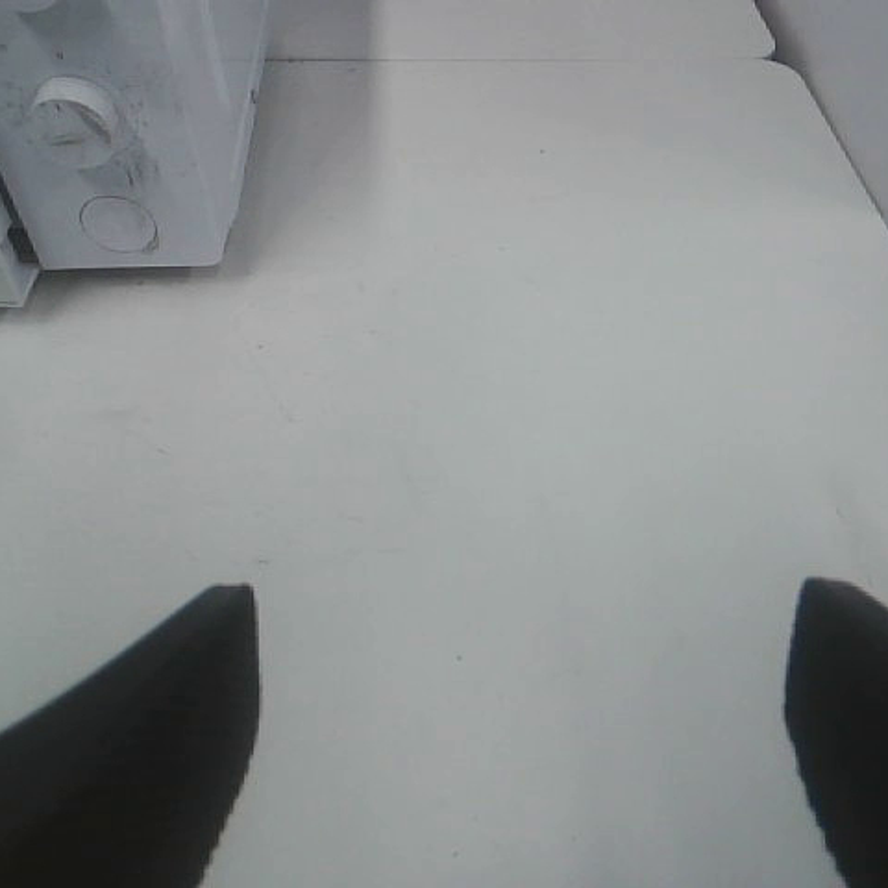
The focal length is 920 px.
How much more must the gripper move forward for its fingers to be level with the round button @ <115, 222>?
About 37.8 centimetres.
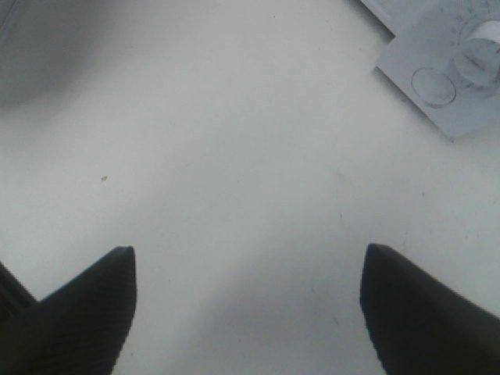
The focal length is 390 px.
How much more must the gripper move forward for its fingers to be level with the round button @ <433, 86>?
About 20.3 centimetres.
